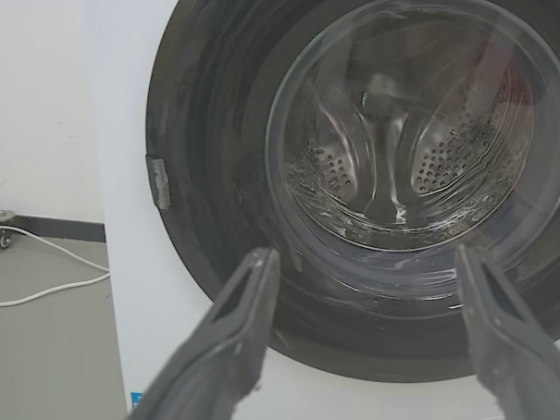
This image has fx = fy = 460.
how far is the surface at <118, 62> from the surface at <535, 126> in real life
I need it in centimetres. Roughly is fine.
~39 centimetres
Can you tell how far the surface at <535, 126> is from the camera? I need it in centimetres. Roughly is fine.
~43 centimetres
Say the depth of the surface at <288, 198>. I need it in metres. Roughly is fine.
~0.48 metres
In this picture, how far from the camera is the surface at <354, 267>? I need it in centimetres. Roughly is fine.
~51 centimetres
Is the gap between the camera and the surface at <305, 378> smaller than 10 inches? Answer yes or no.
No
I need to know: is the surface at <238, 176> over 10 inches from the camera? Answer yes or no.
Yes
